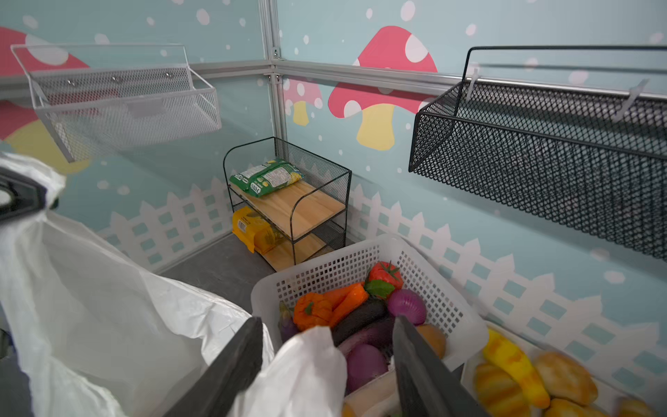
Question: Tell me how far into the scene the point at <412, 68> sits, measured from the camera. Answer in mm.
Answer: 454 millimeters.

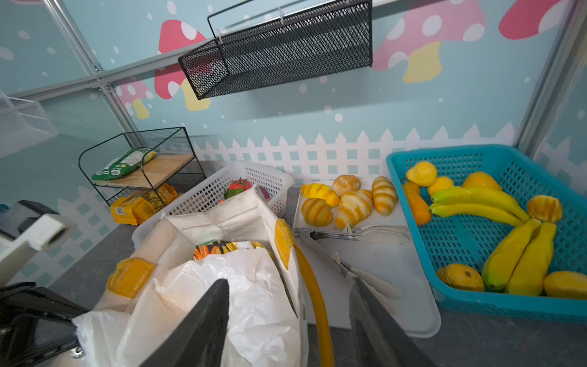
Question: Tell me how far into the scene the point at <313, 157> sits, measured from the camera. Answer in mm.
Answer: 653 millimeters.

